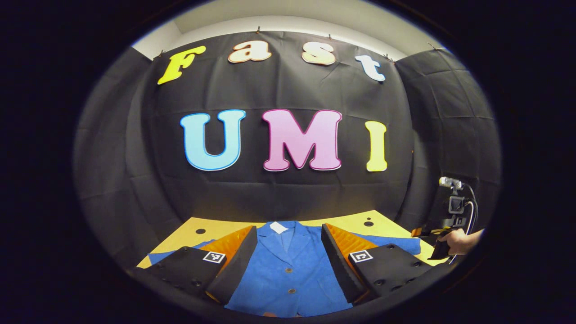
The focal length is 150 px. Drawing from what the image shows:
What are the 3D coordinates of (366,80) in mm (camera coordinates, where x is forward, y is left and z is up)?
(776, -587, 705)

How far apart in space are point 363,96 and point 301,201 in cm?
88.4

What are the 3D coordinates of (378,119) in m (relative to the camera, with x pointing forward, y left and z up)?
(0.809, -0.634, 0.358)

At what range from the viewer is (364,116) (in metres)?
0.795

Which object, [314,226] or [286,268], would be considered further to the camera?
[314,226]

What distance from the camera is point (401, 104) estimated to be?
819 millimetres

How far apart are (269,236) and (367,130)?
2.995 ft

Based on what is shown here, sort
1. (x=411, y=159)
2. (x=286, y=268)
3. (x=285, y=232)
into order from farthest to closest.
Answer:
(x=411, y=159) > (x=285, y=232) > (x=286, y=268)

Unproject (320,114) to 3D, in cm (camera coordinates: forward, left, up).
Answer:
(75.6, -18.6, 32.5)

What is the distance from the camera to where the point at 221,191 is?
0.736m

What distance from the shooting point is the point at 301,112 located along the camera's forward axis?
2.458 ft

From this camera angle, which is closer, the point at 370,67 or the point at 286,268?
the point at 286,268

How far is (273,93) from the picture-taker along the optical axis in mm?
726

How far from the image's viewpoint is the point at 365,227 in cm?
65.7

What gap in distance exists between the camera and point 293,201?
2.648ft

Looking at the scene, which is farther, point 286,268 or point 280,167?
point 280,167

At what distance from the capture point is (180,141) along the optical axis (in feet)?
2.149

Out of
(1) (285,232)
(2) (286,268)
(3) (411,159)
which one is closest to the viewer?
(2) (286,268)

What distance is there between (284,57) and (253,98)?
410mm

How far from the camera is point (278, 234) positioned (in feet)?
2.151

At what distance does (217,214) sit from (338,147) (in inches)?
33.61

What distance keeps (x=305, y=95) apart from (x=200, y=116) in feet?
2.014

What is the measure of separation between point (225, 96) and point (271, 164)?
0.520m
